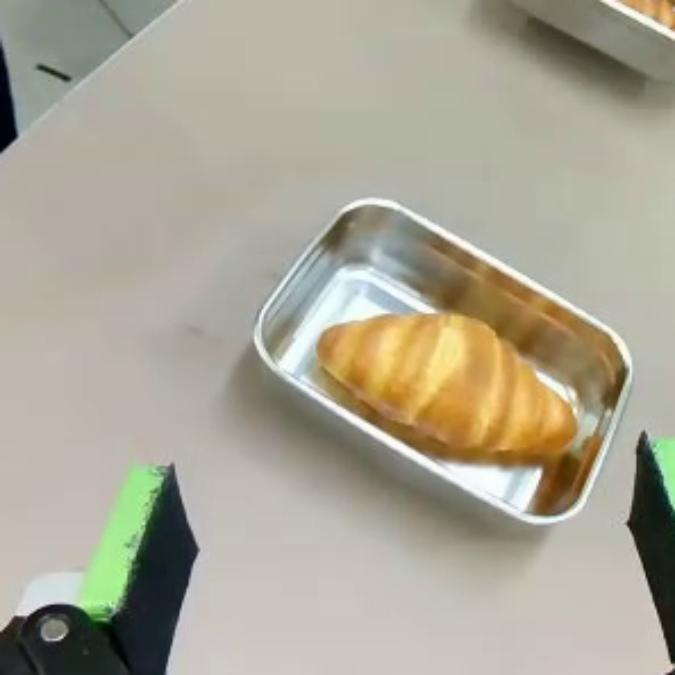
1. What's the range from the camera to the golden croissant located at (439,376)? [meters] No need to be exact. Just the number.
0.42
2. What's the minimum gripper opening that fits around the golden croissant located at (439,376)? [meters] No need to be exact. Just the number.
0.07
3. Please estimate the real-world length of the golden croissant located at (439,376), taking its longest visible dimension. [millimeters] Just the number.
144
